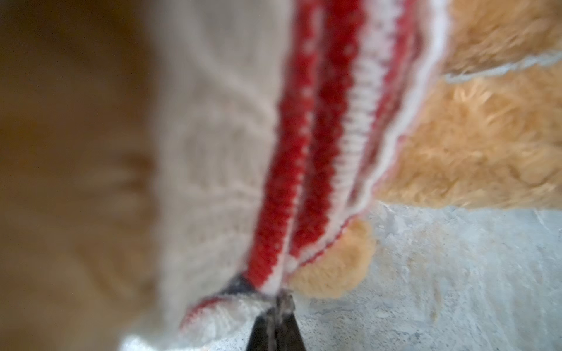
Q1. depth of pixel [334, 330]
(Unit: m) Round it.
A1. about 0.14 metres

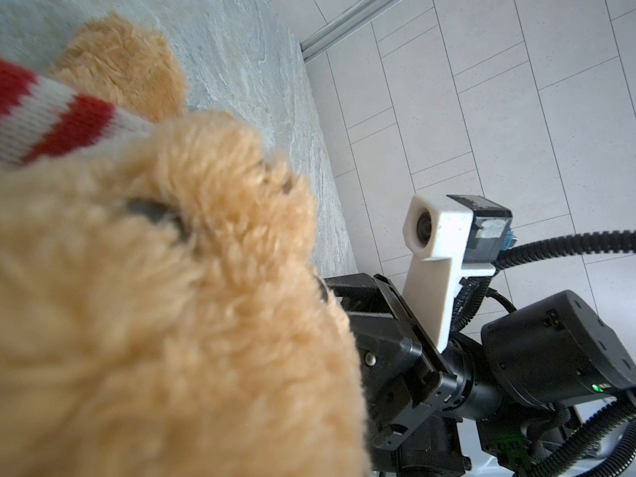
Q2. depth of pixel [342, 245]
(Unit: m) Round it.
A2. about 0.60 metres

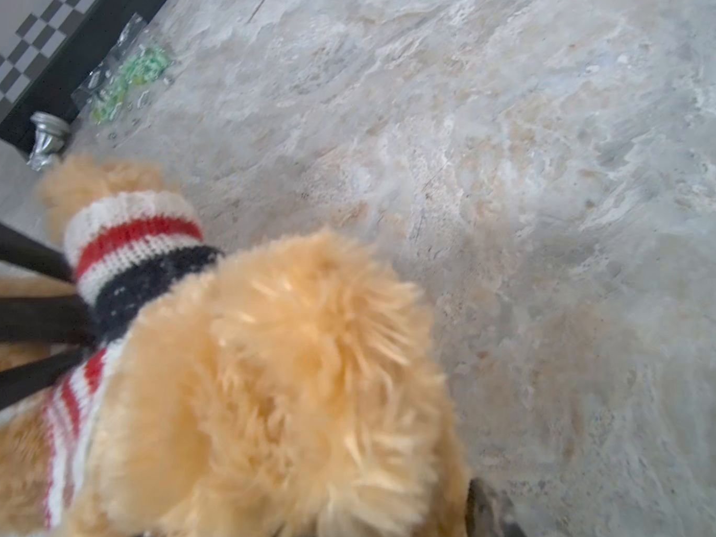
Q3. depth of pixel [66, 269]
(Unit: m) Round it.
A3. about 0.16 metres

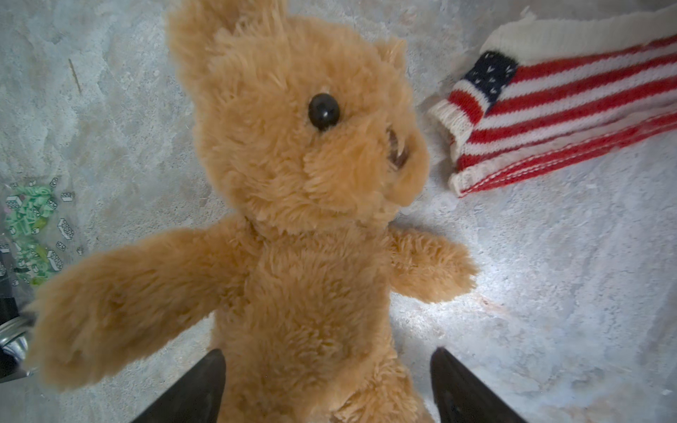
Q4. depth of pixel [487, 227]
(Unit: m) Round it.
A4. about 0.18 metres

